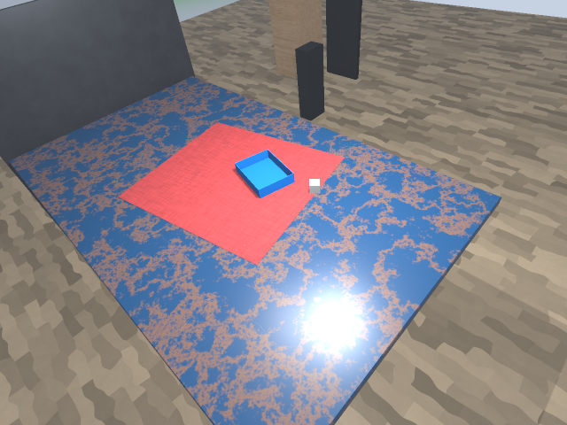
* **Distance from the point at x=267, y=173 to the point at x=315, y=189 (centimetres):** 16.8 cm
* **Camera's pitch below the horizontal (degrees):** 45°
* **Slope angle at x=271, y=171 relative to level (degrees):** 0°
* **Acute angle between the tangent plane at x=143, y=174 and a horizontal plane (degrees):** 1°
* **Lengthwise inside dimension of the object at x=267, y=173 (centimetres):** 14.3 cm
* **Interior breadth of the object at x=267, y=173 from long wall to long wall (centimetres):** 10.6 cm
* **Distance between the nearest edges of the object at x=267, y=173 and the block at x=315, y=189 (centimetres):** 4.7 cm
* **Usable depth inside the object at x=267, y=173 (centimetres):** 2.9 cm
